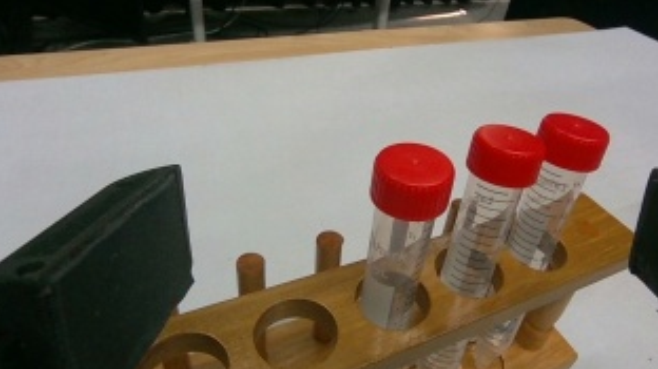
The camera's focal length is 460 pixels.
Horizontal direction for moving the red cap at (412, 184) to the wooden rack at (230, 340)? (left/right)
A: left
B: right

A

To place the wooden rack at (230, 340) at the red cap at (412, 184), would a person move it down or up in the picture?
A: up
B: down

A

Hey, can you tell me if the red cap at (412, 184) is narrower than 4 centimeters?
A: Yes
B: No

A

